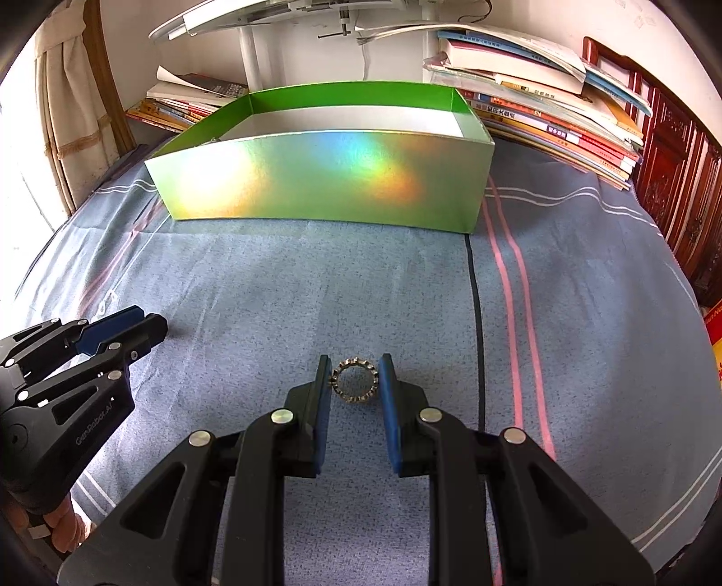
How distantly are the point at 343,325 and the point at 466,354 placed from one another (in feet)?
0.221

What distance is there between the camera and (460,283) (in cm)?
16.3

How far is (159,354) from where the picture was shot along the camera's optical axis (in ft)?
0.464

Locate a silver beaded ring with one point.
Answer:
[354, 380]

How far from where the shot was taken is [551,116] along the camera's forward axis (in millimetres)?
225

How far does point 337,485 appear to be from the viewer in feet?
0.324

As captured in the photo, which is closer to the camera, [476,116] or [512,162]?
[476,116]

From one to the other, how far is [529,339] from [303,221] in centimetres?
17.7

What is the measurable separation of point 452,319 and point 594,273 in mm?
136

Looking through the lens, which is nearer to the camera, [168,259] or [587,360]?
[587,360]

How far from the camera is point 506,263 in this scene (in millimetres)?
163

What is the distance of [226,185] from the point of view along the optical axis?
186 mm

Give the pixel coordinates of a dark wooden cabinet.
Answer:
[677,167]

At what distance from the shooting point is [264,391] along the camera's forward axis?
0.128 metres

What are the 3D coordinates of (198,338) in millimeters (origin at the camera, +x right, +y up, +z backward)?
(-96, -28, -148)

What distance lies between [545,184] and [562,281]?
138 mm

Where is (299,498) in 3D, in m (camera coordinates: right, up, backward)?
(-0.025, -0.089, -0.094)

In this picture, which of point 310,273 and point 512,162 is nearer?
point 310,273

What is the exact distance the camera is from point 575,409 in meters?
0.105
